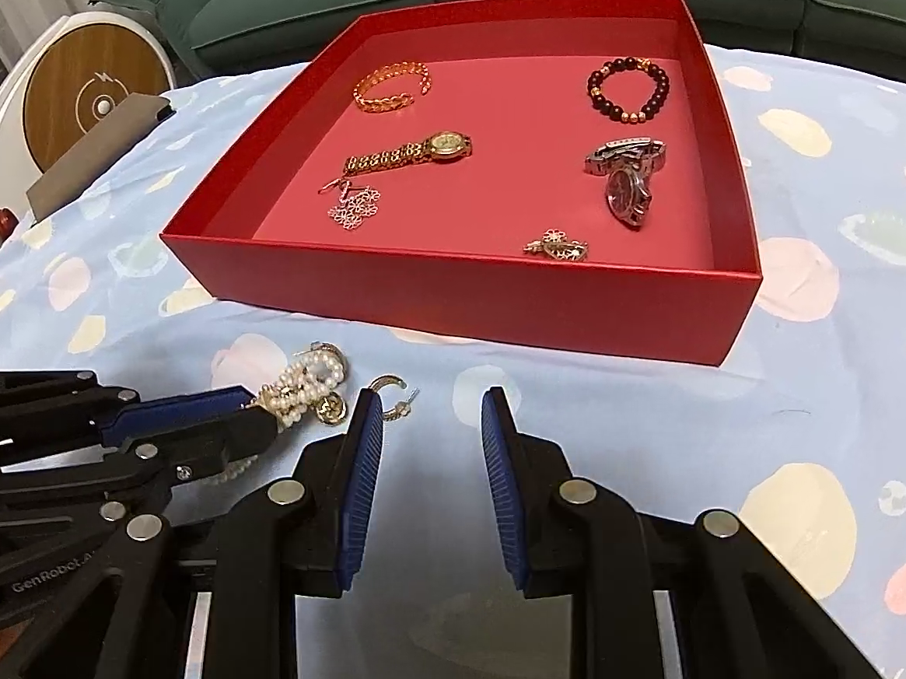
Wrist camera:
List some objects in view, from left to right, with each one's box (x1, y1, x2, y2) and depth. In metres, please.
- gold wristwatch: [343, 131, 472, 177]; 0.254 m
- gold brooch: [523, 229, 589, 262]; 0.196 m
- silver wristwatch: [585, 137, 666, 230]; 0.186 m
- amber bead bracelet: [588, 57, 670, 124]; 0.237 m

